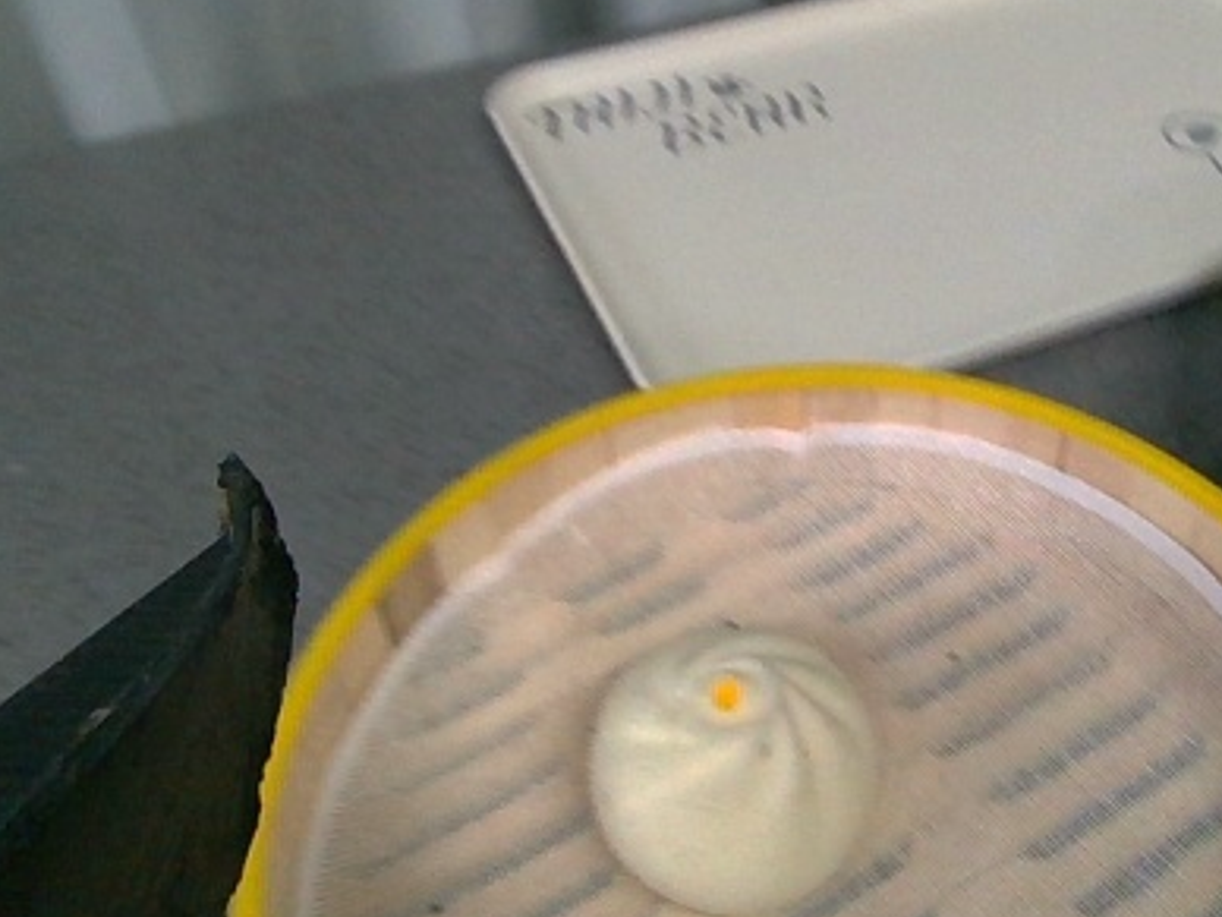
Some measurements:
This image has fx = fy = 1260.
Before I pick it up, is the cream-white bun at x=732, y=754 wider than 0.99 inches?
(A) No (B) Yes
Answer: (B)
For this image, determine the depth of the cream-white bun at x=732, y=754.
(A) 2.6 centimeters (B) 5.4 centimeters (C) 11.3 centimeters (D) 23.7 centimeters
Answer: (D)
